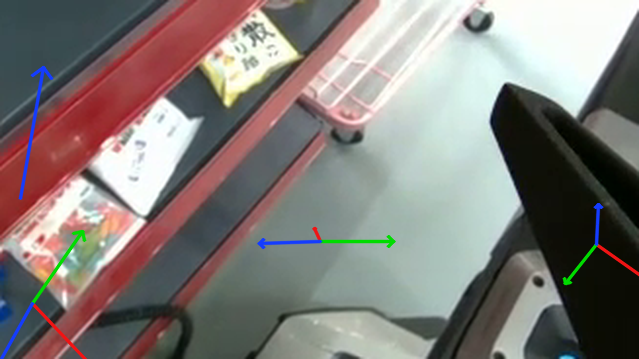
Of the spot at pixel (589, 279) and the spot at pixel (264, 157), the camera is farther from the spot at pixel (264, 157).
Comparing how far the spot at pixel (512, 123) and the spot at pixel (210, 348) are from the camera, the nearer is the spot at pixel (512, 123).
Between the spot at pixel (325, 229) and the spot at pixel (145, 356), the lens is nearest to the spot at pixel (145, 356).
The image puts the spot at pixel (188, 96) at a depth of 77.2 cm.
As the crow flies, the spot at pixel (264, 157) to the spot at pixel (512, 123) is 113.3 cm.
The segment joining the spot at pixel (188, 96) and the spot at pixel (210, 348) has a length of 59.1 cm.
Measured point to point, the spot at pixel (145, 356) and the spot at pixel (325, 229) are 45.2 cm apart.
